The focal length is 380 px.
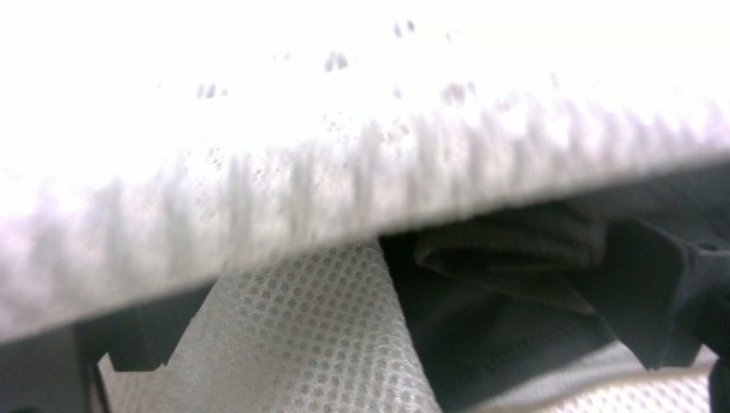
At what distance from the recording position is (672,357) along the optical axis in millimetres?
61

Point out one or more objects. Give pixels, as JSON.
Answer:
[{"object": "cloth", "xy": [302, 327]}]
